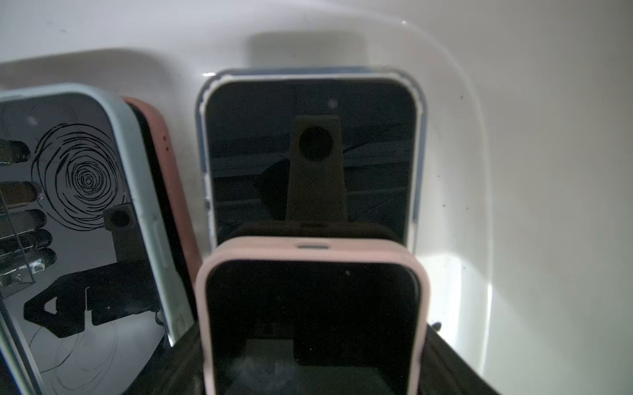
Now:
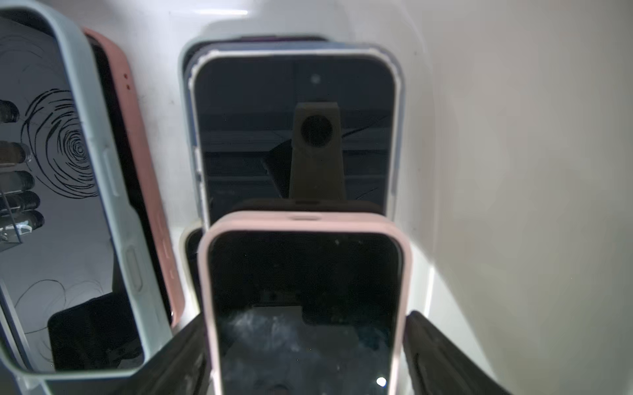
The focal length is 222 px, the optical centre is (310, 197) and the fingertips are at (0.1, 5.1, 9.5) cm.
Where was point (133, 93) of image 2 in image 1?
[170, 153]
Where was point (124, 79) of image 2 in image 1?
[163, 142]
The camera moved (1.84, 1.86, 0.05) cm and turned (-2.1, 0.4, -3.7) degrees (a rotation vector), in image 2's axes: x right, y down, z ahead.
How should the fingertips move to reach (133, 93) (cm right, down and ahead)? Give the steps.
Same point in image 1: (170, 153)
Lens distortion: small
Corrected for the turn = (170, 153) rotated by (2.1, -0.4, 3.7) degrees = (170, 135)
Shift in y = 135 - 93 = 42 px
Pixels from centre = 135 - 197 = -62 px
Depth = (focal length × move down - pixels from centre × move ahead) / shift = (222 × 1.86 - (-62) × 0.05) / 42 = (412.92 - (-3.1)) / 42 = 416.02 / 42 = 9.9 cm
Right of the camera ≈ -8.0 cm
Down from the camera ≈ -4.3 cm
From the fingertips = (right, down, depth) - fingertips = (-8.0, -4.3, 9.9) - (0.1, 5.1, 9.5) = (-8.1, -9.4, 0.4) cm
Between the fingers? no
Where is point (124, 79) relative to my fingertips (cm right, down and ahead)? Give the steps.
Same point in image 1: (163, 142)
Lens distortion: small, but non-square pixels can throw off triangulation
Depth by eye ≈ 10.3 cm
Right of the camera ≈ -8.7 cm
Down from the camera ≈ -5.1 cm
From the fingertips = (right, down, depth) - fingertips = (-8.7, -5.1, 10.3) - (0.1, 5.1, 9.5) = (-8.8, -10.2, 0.8) cm
Between the fingers? no
